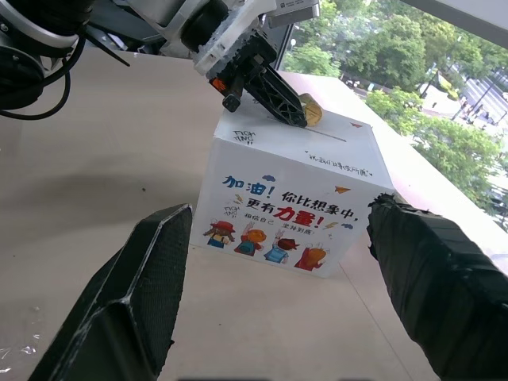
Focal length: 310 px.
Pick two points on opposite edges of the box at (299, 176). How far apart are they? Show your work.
Actual size ≈ 16.4 cm
Opposite edges: (278, 266), (312, 127)
Size in the image = √((312 - 278)² + (266 - 127)²) = 143 px
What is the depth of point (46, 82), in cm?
29.2
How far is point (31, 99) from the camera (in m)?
0.30
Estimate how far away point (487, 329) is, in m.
0.06
